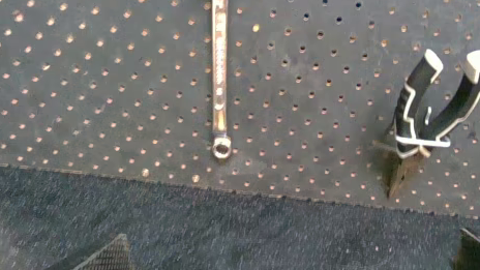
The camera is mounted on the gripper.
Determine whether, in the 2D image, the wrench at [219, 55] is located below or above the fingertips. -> The wrench at [219, 55] appears above the fingertips in the 2D image.
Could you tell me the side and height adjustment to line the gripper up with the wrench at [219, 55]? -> Adjust 67 mm to the left and 4 mm up.
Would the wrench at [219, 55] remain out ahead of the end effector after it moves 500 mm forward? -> no
